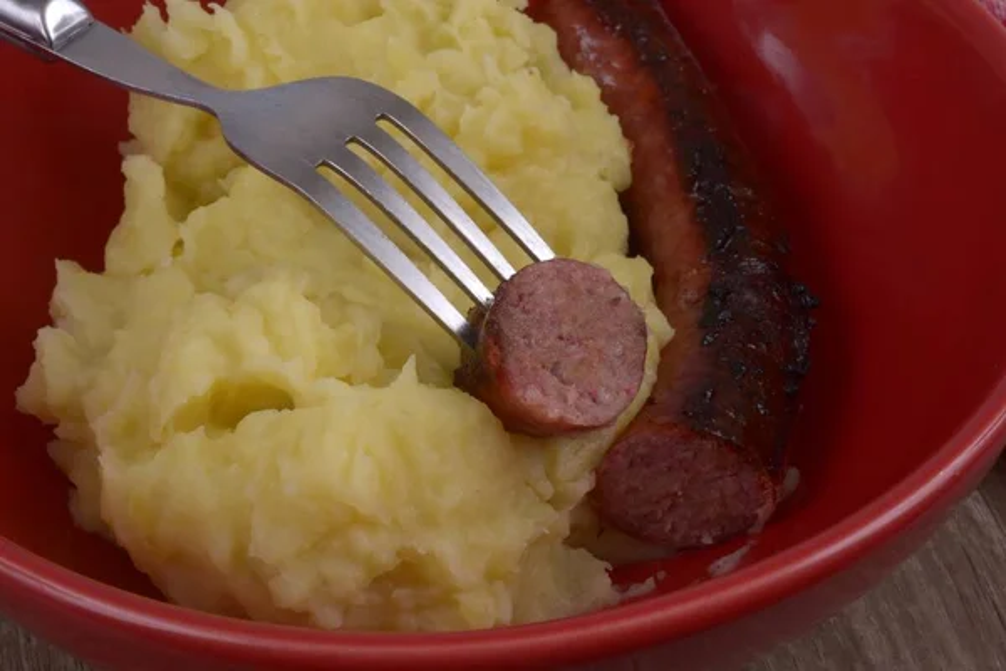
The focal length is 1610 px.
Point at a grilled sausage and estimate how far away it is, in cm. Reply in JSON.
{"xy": [557, 349], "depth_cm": 29.0}
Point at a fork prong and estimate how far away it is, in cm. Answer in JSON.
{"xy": [383, 252], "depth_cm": 29.7}
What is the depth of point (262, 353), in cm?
28.3
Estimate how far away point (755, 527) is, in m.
0.294
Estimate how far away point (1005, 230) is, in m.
0.299
